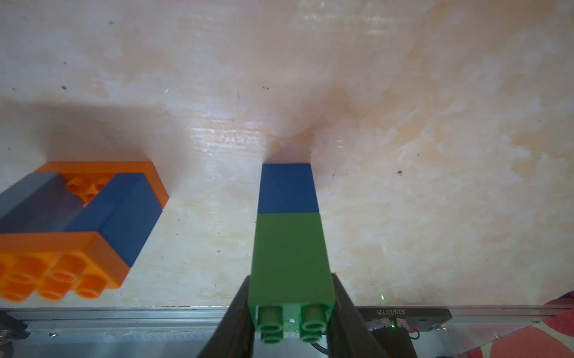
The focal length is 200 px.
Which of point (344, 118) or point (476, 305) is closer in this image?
point (344, 118)

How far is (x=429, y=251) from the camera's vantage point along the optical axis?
0.206 metres

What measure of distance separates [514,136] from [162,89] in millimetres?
210

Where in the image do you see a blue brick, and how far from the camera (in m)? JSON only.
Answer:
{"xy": [288, 190], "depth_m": 0.109}

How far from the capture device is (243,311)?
0.068 m

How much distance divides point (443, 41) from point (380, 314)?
318mm

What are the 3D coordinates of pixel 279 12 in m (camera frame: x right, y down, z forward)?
(-0.004, -0.063, 0.085)

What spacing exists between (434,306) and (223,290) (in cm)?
30.7

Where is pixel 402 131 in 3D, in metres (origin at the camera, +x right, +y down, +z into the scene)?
(0.069, -0.023, 0.122)

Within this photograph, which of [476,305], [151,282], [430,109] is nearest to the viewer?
[430,109]

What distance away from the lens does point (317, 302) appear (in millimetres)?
66

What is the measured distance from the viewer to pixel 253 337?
6.7cm

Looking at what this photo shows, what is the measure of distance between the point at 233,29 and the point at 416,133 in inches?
4.52

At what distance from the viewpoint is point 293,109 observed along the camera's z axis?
4.33 inches

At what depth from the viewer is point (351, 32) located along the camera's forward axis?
0.090 m

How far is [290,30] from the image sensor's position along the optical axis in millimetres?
89

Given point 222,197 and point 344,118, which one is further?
point 222,197

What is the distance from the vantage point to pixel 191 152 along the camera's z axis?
0.123 metres
